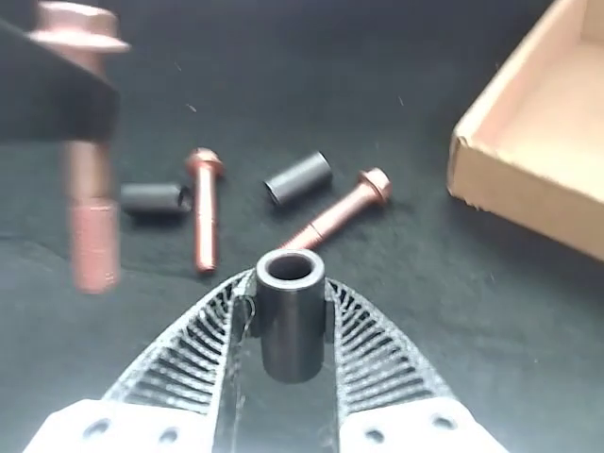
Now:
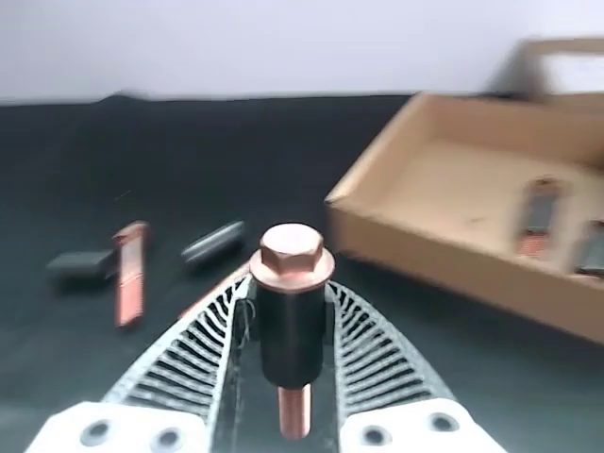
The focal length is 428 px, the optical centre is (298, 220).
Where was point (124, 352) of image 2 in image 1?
hidden
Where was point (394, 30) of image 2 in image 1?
out of view
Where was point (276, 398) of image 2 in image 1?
hidden
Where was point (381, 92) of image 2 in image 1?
out of view
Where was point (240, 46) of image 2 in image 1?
out of view
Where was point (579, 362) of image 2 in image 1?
out of view
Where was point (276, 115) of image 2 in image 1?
out of view
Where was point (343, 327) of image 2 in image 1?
on the gripper
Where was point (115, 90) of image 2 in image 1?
out of view
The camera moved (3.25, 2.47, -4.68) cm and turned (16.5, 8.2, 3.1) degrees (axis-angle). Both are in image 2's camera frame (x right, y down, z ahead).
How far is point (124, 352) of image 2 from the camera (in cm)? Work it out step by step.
In image 1: hidden, so can't triangulate
Depth by eye ≈ 22.7 cm
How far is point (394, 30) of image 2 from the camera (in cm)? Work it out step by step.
In image 1: out of view, so can't triangulate
Depth by eye ≈ 38.5 cm
